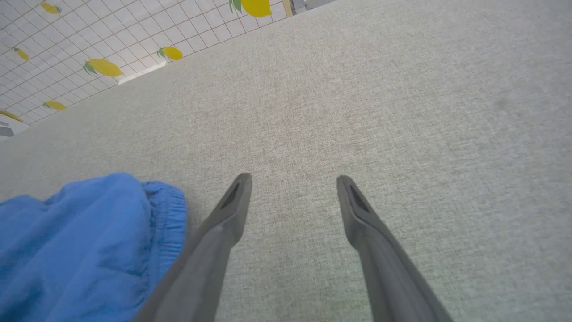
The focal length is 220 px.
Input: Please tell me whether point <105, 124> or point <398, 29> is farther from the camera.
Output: point <105, 124>
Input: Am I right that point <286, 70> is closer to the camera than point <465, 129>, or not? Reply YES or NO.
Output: NO.
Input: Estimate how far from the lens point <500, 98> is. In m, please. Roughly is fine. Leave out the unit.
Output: 0.14
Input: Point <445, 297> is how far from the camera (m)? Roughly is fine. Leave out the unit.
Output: 0.10
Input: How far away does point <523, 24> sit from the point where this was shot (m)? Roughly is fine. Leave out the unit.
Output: 0.17
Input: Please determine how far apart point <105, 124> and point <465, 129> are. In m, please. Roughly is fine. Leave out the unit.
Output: 0.35
